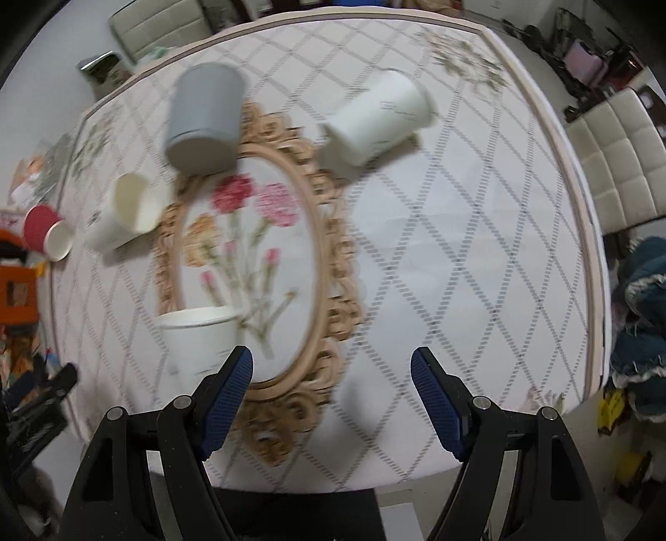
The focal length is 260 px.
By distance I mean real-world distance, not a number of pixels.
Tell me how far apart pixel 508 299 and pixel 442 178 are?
141 mm

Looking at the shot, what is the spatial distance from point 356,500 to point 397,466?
66 millimetres

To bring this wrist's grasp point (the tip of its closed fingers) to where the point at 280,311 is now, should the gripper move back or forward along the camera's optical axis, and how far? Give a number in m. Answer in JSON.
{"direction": "forward", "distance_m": 0.099}

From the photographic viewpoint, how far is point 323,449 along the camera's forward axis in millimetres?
218

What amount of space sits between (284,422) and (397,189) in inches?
9.86

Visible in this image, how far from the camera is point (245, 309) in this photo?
0.230m

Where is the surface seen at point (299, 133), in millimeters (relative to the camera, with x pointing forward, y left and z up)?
(239, 33, 158)

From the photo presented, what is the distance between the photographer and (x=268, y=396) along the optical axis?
0.734ft

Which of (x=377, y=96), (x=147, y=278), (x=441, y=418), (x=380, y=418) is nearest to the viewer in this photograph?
(x=441, y=418)

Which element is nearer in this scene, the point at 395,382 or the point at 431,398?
the point at 431,398

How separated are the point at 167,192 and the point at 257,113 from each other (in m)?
0.140

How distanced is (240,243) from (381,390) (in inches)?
7.55

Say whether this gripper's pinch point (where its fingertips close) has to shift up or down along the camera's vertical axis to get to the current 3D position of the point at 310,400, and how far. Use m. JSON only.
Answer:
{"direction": "down", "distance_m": 0.073}

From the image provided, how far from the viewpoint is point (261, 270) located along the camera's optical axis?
23.2 cm

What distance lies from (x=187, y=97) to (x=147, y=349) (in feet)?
0.891

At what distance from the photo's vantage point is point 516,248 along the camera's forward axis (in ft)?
0.721

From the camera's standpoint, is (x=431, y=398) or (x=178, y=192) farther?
(x=178, y=192)

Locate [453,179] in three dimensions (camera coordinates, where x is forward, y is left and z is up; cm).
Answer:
(22.8, -12.6, 10.6)

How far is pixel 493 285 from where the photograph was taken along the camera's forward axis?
8.62 inches

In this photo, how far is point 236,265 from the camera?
0.233m

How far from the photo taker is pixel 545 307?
0.700 ft

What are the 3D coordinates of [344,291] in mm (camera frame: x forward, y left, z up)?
(226, -12, -7)

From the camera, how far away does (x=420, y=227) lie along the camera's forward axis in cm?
22.6

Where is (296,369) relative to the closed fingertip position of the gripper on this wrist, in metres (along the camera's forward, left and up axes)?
(0.095, 0.032, -0.042)

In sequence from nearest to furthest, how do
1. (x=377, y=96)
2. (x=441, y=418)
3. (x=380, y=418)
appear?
(x=441, y=418) → (x=377, y=96) → (x=380, y=418)

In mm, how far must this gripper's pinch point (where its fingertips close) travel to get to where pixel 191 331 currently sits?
90

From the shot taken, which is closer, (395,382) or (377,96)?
(377,96)
